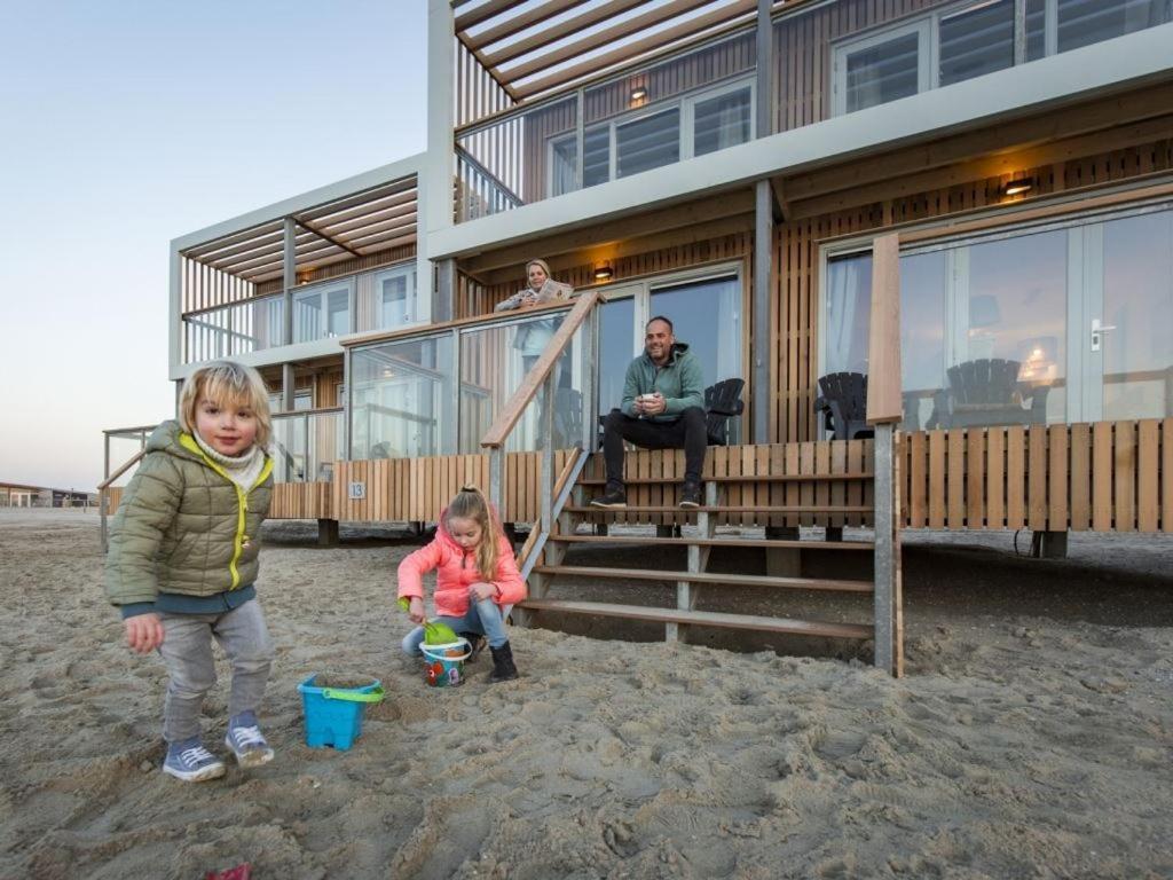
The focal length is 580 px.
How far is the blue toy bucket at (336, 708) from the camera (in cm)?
186.8
